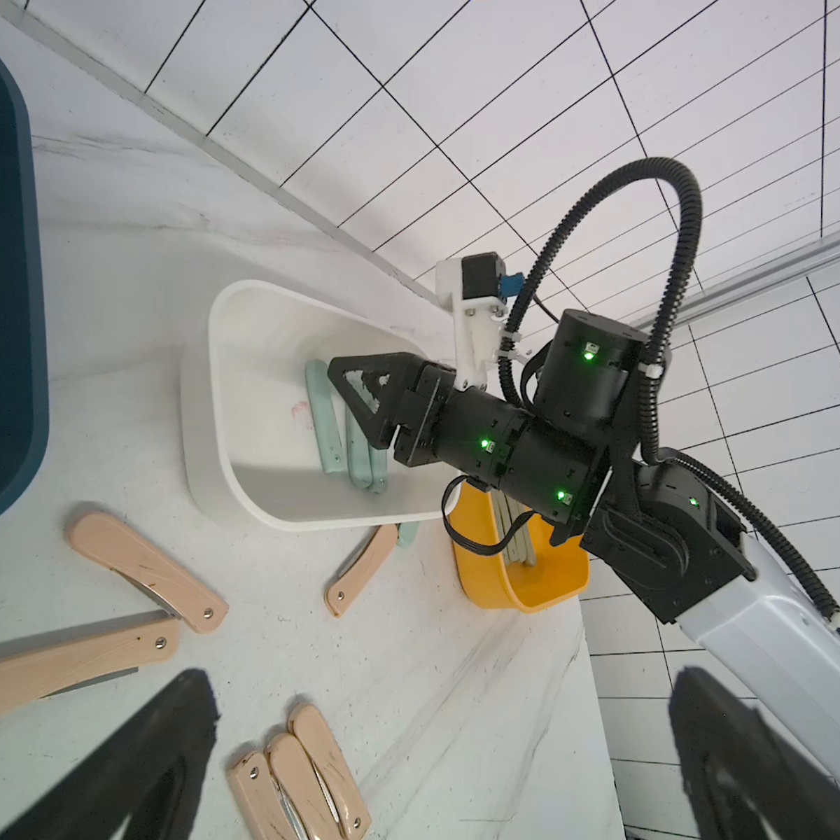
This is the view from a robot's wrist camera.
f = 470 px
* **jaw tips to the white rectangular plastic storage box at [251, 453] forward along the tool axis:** 24.2 centimeters.
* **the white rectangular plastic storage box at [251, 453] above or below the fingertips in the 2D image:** Above.
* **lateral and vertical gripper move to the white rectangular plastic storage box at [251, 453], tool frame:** Left 13.4 centimeters, then down 9.1 centimeters.
